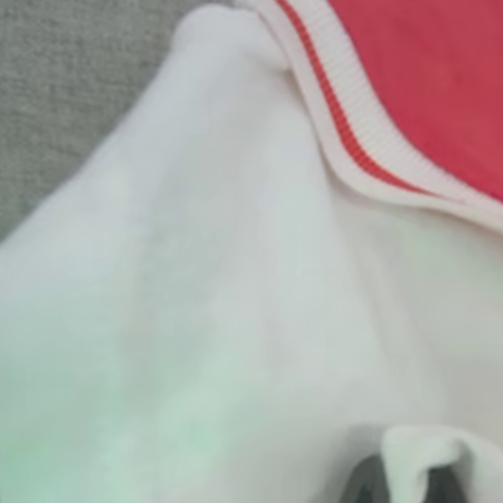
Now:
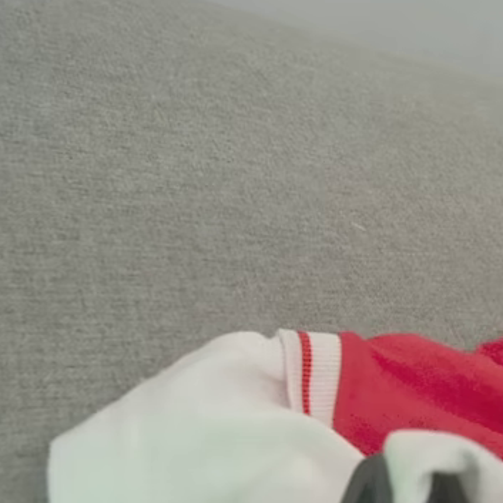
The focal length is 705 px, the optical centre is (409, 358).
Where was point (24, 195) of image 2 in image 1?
out of view
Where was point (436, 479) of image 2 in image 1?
on the gripper
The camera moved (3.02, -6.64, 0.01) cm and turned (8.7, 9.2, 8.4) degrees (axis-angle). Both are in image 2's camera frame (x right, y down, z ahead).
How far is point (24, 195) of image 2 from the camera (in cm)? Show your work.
In image 1: out of view, so can't triangulate
Depth ≈ 17.9 cm
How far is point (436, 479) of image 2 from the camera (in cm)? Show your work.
In image 1: it moves with the camera, so can't triangulate
Depth ≈ 9.2 cm
